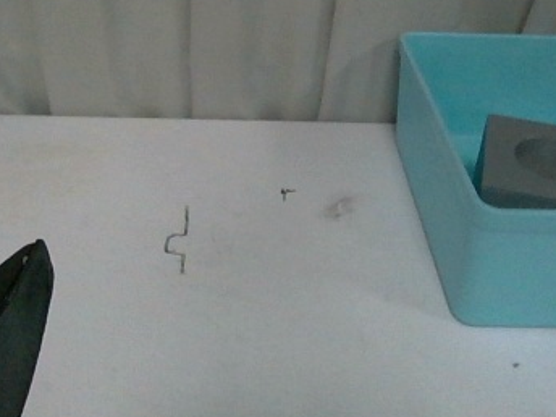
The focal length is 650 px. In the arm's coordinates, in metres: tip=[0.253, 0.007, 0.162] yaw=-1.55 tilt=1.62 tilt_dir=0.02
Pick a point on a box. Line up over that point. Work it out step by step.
Box: pixel (484, 252)
Spot straight below the gripper: below the picture
Offset right in the picture ~ 0.137 m
Offset up in the picture ~ 0.212 m
Picture right, in the arm's axes = (cos(yaw), sin(yaw)) = (cos(-1.55), sin(-1.55)) = (0.021, -1.000)
Picture up, in the arm's axes = (-sin(yaw), cos(yaw)) = (1.000, 0.021)
Move = offset right * picture right + offset up * picture up = 0.137 * (0.021, -1.000) + 0.212 * (1.000, 0.021) = (0.215, -0.133) m
Goal = tip + move = (0.253, 0.007) + (0.215, -0.133) = (0.468, -0.126) m
Distance to move = sqrt(0.215**2 + (-0.133)**2) = 0.253 m
Lined up before the move (within 0.02 m)? 0.253 >= 0.02, so no
